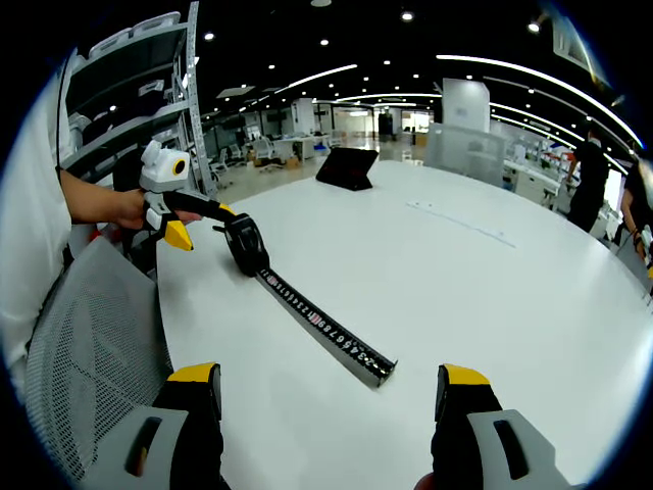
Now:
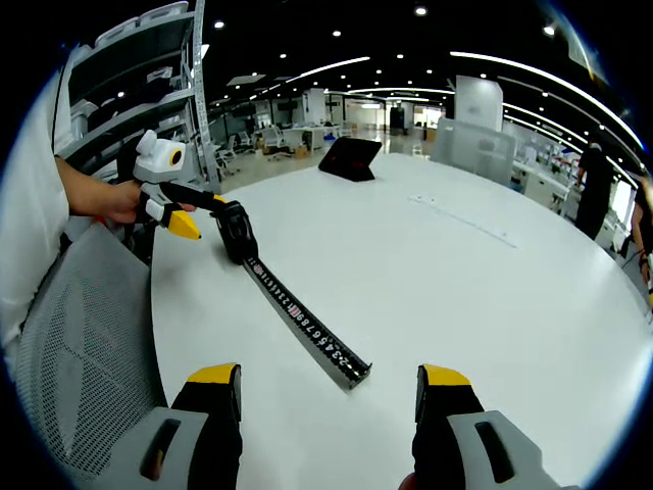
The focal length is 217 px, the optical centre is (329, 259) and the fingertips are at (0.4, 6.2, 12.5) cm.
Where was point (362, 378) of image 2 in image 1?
[388, 375]
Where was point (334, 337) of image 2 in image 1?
[358, 340]
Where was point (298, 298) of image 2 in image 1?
[318, 306]
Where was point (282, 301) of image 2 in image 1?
[301, 310]
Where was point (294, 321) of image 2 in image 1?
[316, 327]
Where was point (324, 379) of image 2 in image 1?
[352, 380]
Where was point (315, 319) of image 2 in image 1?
[337, 324]
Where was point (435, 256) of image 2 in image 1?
[438, 259]
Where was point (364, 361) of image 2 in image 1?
[389, 359]
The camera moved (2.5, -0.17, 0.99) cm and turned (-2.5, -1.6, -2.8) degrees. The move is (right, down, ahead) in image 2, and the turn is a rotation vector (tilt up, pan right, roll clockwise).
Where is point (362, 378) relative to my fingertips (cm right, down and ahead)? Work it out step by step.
Same point in image 1: (388, 375)
Lens distortion: too large to triangulate
Estimated depth ≈ 16.5 cm
Right of the camera ≈ 2.9 cm
Down from the camera ≈ 10.2 cm
From the fingertips = (right, down, depth) − fingertips = (2.9, 10.2, 16.5) − (0.4, 6.2, 12.5) = (2.5, 4.0, 4.0) cm
Would the fingertips close on that exact spot? no
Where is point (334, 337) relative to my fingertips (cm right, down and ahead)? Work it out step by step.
Same point in image 1: (358, 340)
Lens distortion: small
With the camera's turn undone = (358, 340) rotated by (2.5, 1.6, 2.8) degrees = (360, 331)
Disparity in x = 360 − 334 = 26 px
Pixels from centre = 360 − 329 = 31 px
Depth = (focal length × move right − pixels from centre × move ahead) / disparity = (217 × 2.5 − 31 × 0.99) / 26 = (542.5 − 30.69) / 26 = 511.81 / 26 = 19.7 cm
Right of the camera ≈ 0.5 cm
Down from the camera ≈ 7.4 cm
From the fingertips = (right, down, depth) − fingertips = (0.5, 7.4, 19.7) − (0.4, 6.2, 12.5) = (0.1, 1.2, 7.2) cm
Would the fingertips close on that exact spot? no
